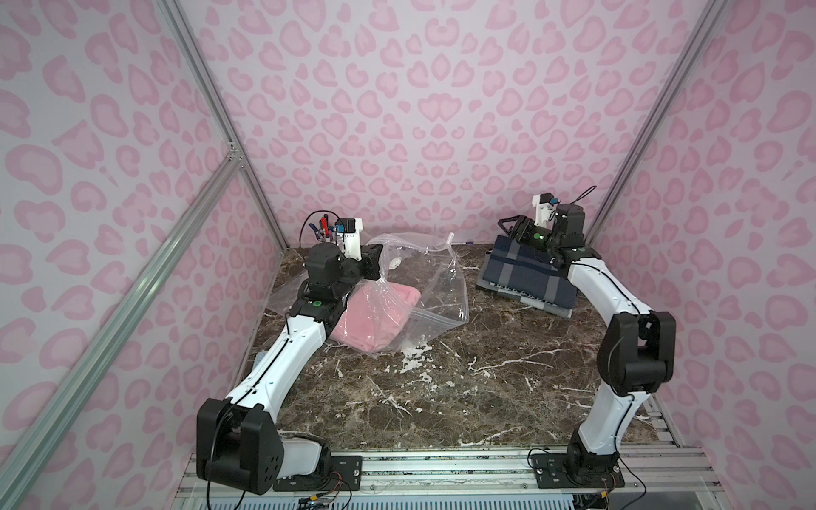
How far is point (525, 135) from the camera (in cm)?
95.8
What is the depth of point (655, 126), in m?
0.886
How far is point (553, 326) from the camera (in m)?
1.008
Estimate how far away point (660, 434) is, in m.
0.817
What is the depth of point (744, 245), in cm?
68.0
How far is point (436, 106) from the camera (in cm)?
89.6
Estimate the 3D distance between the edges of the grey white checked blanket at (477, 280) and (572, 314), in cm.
31.5
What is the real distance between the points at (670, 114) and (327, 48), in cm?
91.6
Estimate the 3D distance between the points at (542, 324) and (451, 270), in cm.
36.2
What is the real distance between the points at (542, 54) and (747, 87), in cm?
43.2
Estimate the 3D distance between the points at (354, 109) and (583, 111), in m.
0.648
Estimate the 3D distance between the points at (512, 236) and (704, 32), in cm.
62.0
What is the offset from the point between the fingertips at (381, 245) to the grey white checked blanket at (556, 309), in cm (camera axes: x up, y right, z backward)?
-18.6, 53.0, -23.4
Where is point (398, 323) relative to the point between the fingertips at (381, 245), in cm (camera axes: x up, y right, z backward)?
-18.5, 4.5, 4.8
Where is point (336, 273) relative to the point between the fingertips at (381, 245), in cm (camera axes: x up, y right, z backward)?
-6.9, -6.6, 17.2
